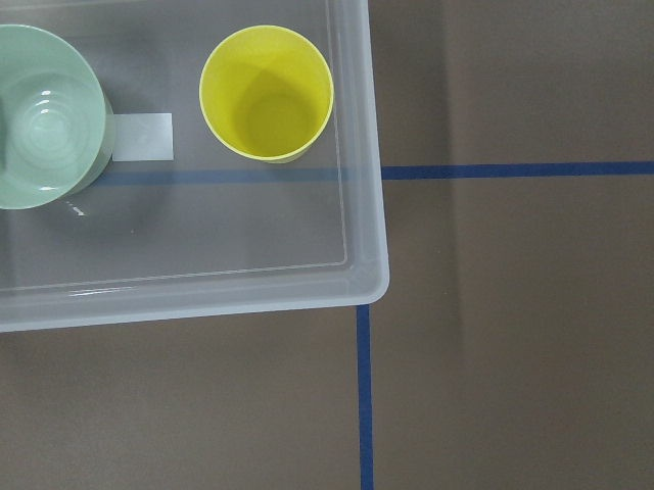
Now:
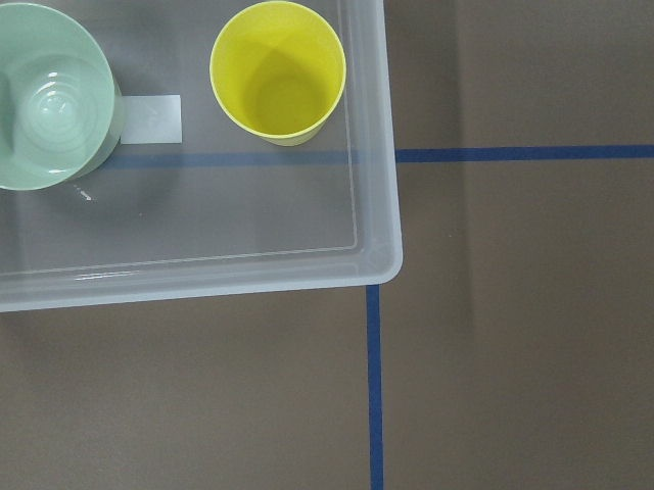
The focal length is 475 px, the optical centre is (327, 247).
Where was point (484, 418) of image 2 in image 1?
[474, 431]
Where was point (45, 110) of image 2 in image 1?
[37, 128]
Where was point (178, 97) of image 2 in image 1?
[169, 115]
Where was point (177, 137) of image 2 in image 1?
[168, 154]
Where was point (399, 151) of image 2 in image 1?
[387, 169]
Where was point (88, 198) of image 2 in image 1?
[80, 214]
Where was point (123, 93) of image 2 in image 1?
[114, 111]
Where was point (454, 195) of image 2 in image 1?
[442, 211]
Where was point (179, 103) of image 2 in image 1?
[170, 121]
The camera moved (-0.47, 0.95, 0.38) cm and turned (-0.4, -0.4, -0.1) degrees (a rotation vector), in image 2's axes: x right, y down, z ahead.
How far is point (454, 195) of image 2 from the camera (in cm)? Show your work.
In image 1: (442, 211)
Lens distortion: small
Corrected for the turn = (442, 211) rotated by (0.4, 0.4, 0.1) degrees = (446, 208)
Shift in y = 208 - 195 = 13 px
Pixels from centre = 208 - 247 = -39 px
Depth = (focal length * move down - pixels from centre * move ahead) / shift = (475 * 0.95 - (-39) * 0.38) / 13 = (451.25 - (-14.82)) / 13 = 466.07 / 13 = 35.9 cm
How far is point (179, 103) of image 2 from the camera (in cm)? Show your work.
In image 1: (170, 121)
Lens distortion: small
Corrected for the turn = (170, 121) rotated by (0.4, 0.4, 0.1) degrees = (174, 117)
Shift in y = 117 - 103 = 14 px
Pixels from centre = 117 - 247 = -130 px
Depth = (focal length * move down - pixels from centre * move ahead) / shift = (475 * 0.95 - (-130) * 0.38) / 14 = (451.25 - (-49.4)) / 14 = 500.65 / 14 = 35.8 cm
